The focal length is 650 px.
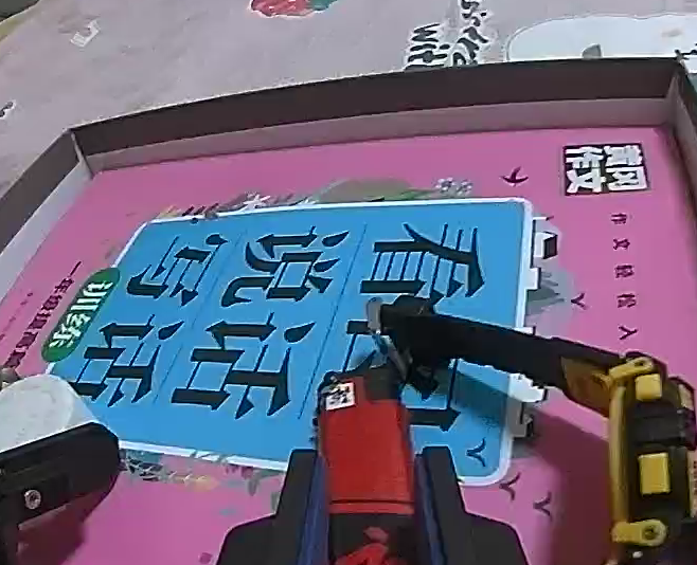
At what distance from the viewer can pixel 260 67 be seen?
0.393 meters

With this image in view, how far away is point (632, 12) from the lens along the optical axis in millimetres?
342

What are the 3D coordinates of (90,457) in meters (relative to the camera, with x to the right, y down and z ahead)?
(-0.072, 0.048, 0.166)

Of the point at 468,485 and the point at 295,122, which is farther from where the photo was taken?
the point at 295,122

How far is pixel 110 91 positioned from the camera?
16.63 inches

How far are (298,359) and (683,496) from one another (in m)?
0.125

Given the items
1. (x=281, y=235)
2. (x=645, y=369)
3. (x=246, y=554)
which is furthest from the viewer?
(x=281, y=235)

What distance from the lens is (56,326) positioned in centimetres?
24.5

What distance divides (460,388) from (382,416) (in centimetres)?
2.5

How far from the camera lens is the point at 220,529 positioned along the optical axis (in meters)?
0.159

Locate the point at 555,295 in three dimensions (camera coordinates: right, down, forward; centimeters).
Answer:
(6.2, 0.4, 19.0)

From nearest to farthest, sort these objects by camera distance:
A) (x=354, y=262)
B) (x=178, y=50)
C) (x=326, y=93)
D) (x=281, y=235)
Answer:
(x=354, y=262), (x=281, y=235), (x=326, y=93), (x=178, y=50)

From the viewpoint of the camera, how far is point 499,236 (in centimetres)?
21.6

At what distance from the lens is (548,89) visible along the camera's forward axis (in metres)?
0.247

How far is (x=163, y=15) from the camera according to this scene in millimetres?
513

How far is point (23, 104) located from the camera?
0.446m

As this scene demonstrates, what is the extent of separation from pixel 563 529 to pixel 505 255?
0.322 feet

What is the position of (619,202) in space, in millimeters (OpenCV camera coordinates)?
(94, -28, 212)

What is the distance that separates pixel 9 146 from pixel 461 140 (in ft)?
1.007

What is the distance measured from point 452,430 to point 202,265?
0.125 meters

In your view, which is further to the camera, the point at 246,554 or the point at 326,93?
the point at 326,93

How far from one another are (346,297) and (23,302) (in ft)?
0.507

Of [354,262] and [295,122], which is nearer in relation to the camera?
[354,262]
